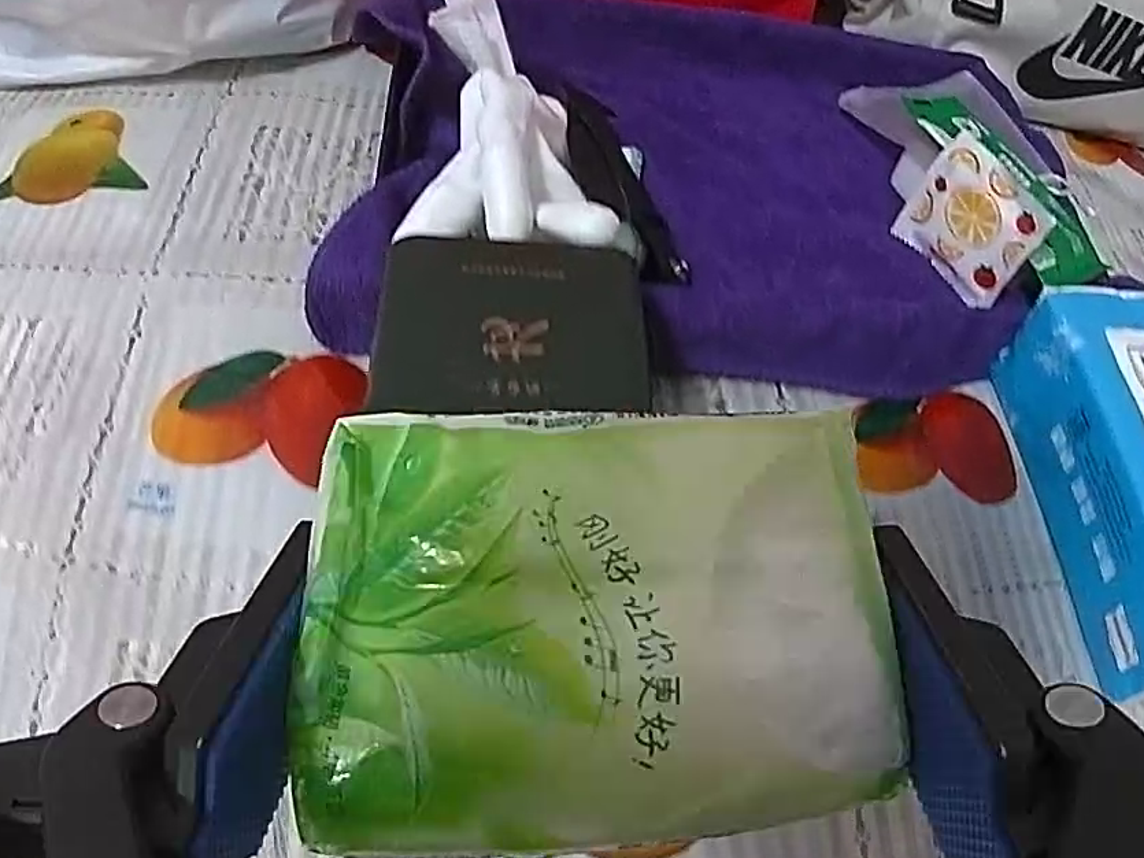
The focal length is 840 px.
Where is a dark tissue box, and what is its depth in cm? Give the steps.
Location: (511, 329)
Endpoints: (377, 318), (645, 318)
Apparent span = 645 - 377 = 268 px
Real span ~ 7.7 cm
Distance = focal length * real span / apparent span = 840 * 7.7 / 268 = 24.1 cm
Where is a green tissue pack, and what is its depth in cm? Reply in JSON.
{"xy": [599, 631], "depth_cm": 9.1}
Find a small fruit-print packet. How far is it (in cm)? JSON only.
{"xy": [976, 215], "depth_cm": 34.9}
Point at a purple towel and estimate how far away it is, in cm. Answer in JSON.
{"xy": [750, 203], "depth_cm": 37.7}
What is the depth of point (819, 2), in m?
0.50
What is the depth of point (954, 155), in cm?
35.4
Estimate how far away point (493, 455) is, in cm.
10.3
